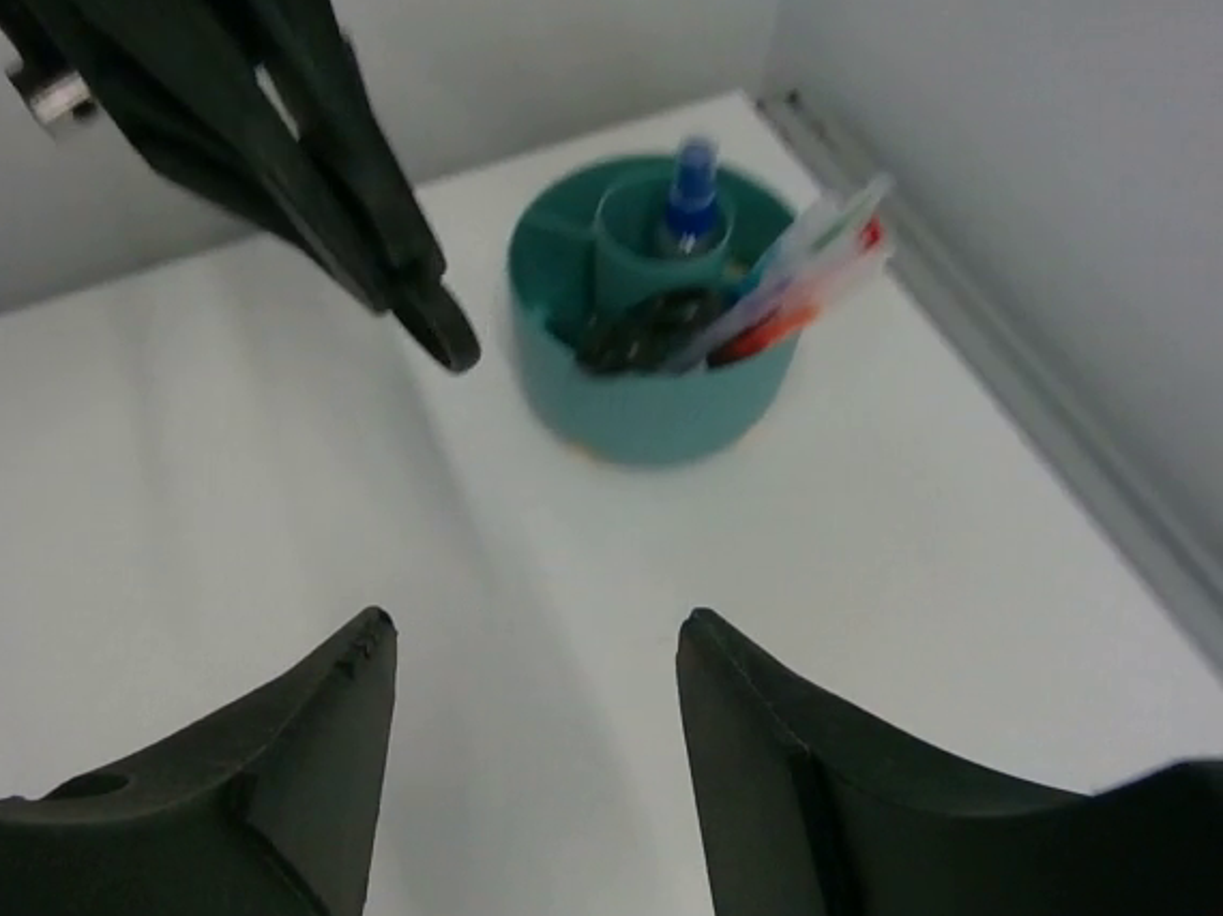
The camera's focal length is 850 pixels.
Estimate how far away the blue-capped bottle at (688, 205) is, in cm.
36.7
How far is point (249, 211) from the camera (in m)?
0.20
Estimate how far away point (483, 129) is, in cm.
63.8
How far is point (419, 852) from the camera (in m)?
0.36
